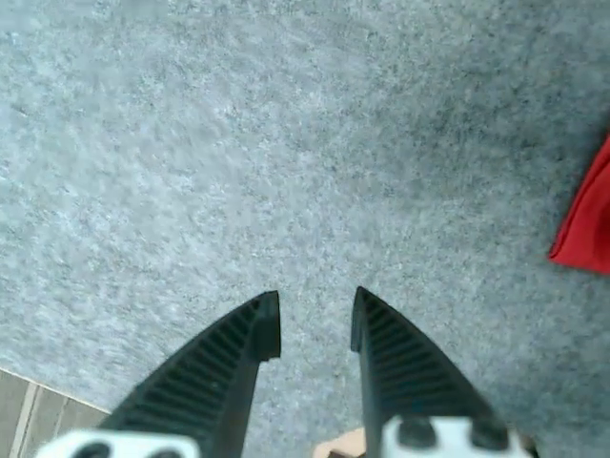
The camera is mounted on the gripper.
**Question:** Distance from the spot at pixel [602, 293] to the worktop near [287, 143]? Answer in cm. Leave out the unit.
**Answer:** 18.6

**Question:** Camera distance of the worktop near [287, 143]? Answer in cm. Leave out the unit.
**Answer:** 22.6

**Question:** Please estimate how far the spot at pixel [591, 183] lies from the spot at pixel [543, 129]. Answer in cm. Leave out the unit.
**Answer:** 3.7

**Question:** How far does the spot at pixel [543, 129] lie from the point of view of this shot? Answer in cm. Leave out the unit.
**Answer:** 21.4

**Question:** What's the camera's distance to the spot at pixel [591, 183]? Answer in cm. Leave out the unit.
**Answer:** 21.6

